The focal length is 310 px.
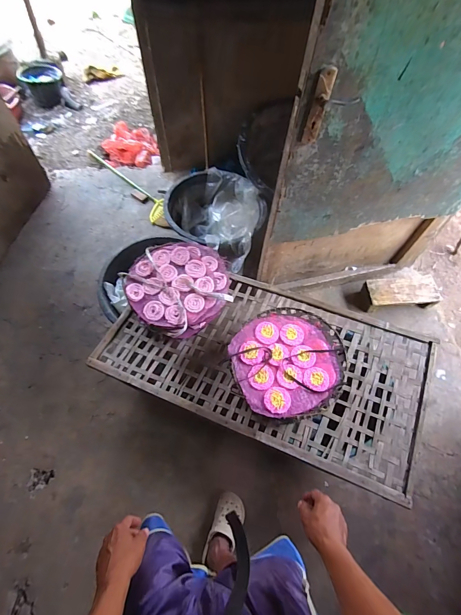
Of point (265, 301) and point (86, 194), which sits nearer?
point (265, 301)

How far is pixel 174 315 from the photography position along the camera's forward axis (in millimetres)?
1107

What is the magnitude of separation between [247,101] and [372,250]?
37.18 inches

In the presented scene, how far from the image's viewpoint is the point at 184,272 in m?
1.187

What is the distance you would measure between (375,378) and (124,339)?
936 mm

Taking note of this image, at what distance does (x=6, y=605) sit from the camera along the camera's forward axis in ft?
3.221

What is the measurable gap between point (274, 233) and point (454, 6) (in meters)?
0.638

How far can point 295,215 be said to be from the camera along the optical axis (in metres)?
1.018

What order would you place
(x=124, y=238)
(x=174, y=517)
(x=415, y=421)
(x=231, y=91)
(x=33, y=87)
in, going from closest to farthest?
(x=415, y=421) < (x=174, y=517) < (x=231, y=91) < (x=124, y=238) < (x=33, y=87)

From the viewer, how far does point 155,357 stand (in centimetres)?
116.3

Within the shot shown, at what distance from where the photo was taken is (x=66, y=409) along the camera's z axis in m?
1.280

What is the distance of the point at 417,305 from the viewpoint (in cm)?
144.4

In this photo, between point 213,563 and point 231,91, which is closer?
point 213,563

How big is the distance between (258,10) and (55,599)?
7.303 ft

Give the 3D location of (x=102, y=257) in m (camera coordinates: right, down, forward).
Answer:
(-0.665, -0.261, 1.607)

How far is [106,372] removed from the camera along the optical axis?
1126 millimetres

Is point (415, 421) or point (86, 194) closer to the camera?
point (415, 421)

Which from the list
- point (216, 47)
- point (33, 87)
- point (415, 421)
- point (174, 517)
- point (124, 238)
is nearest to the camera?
point (415, 421)

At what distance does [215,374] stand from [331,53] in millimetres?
941

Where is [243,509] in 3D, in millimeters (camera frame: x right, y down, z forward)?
(45, 715, 1096)

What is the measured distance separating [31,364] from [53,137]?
55.57 inches

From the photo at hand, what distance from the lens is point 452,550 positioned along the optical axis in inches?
41.85

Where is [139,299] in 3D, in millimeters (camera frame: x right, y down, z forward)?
(-333, -30, 1137)
